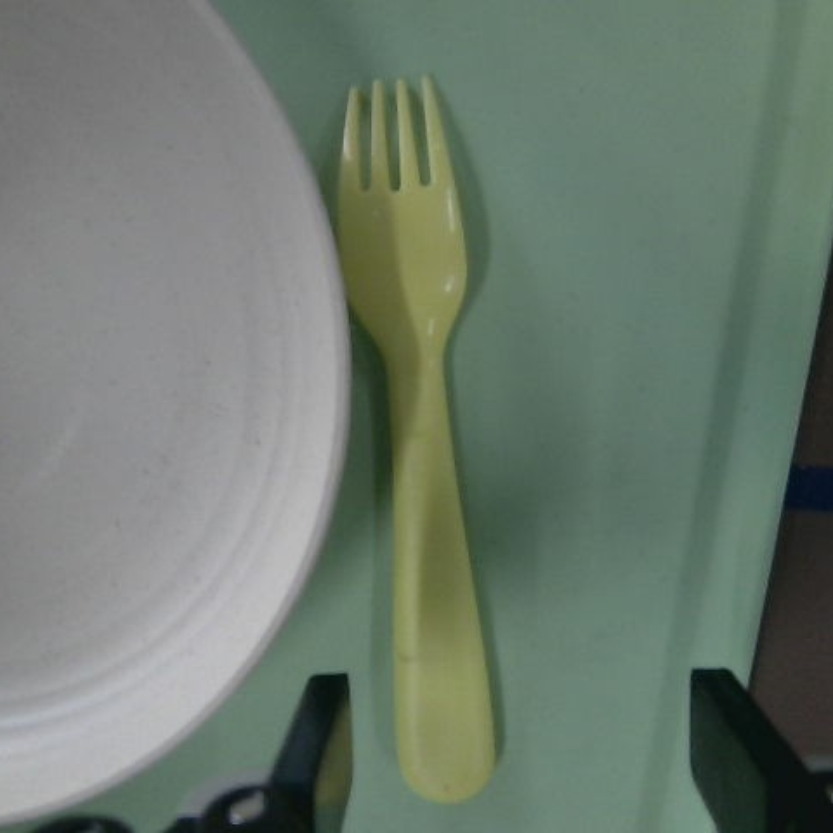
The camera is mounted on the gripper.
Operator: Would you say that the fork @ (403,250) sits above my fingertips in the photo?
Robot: yes
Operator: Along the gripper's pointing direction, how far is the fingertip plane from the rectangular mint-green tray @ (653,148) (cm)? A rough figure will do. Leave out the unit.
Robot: 2
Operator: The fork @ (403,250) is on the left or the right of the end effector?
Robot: left
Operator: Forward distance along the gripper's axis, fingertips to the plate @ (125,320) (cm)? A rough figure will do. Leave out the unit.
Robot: 2
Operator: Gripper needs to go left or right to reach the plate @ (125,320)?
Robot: left
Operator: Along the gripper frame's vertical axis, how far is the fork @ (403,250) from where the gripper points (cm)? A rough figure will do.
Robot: up by 9
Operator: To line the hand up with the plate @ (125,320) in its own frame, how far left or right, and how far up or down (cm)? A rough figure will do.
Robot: left by 8 and up by 8
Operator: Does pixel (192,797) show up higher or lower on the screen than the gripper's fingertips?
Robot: lower
